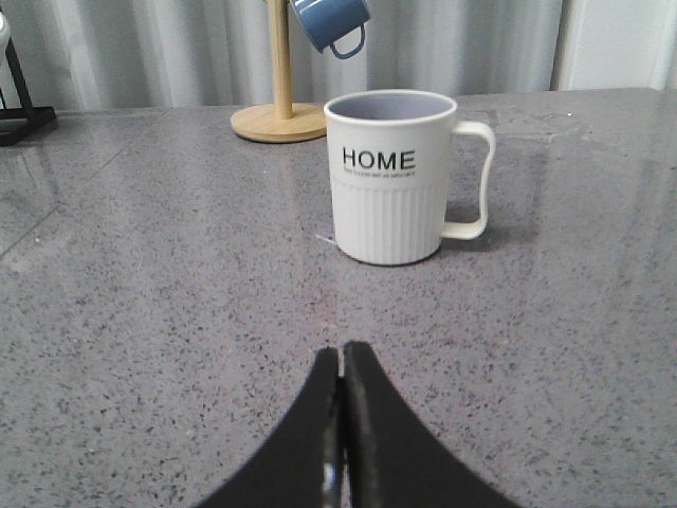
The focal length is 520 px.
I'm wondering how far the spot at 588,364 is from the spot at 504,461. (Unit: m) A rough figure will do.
approx. 0.08 meters
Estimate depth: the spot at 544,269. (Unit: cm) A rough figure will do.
approx. 34 centimeters
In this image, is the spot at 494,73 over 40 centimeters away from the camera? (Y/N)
Y
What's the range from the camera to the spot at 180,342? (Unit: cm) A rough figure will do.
approx. 29 centimeters
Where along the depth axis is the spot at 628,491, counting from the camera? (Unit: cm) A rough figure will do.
approx. 20 centimeters
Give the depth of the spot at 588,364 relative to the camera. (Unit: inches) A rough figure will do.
approx. 10 inches
